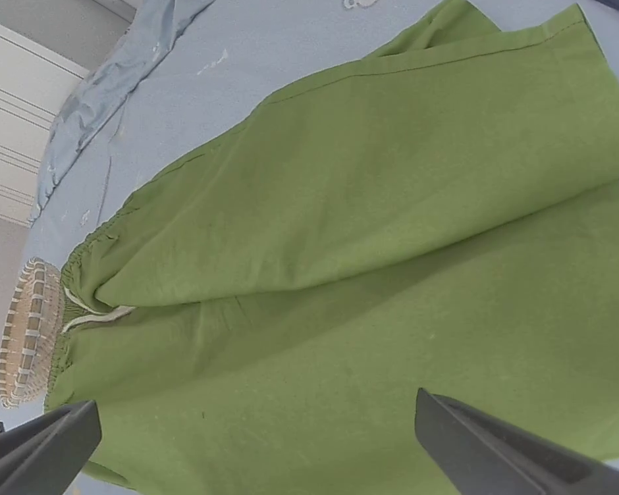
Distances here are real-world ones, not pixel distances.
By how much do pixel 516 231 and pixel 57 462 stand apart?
0.181 m

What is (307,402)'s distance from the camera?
16.4 cm

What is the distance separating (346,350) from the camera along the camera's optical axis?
16.5 cm

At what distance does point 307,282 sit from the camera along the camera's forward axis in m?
0.184

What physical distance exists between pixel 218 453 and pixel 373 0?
0.360 meters

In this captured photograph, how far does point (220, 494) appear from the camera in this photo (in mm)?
175

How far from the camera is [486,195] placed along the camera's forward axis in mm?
143

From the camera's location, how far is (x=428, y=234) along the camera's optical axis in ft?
0.503

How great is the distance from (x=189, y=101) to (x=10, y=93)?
1358 millimetres

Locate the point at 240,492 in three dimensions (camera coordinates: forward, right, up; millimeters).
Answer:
(172, -35, -144)

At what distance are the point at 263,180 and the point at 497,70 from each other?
0.495 feet

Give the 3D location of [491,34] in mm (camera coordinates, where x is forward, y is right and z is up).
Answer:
(166, 108, 118)

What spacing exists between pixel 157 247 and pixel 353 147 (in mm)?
160

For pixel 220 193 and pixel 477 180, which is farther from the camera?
pixel 220 193

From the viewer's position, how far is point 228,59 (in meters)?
0.381

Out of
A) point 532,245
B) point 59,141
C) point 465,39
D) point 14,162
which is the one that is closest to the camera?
point 532,245

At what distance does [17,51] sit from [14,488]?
157.5 centimetres

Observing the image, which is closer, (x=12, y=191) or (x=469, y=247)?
(x=469, y=247)

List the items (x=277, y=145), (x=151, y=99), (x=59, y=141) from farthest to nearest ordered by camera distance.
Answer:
(x=59, y=141) → (x=151, y=99) → (x=277, y=145)

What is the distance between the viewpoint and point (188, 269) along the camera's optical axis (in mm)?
223

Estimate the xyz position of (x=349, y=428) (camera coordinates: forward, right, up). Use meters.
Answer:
(0.151, 0.021, -0.085)

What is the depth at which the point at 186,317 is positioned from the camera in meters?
0.247

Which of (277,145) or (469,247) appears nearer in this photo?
(469,247)
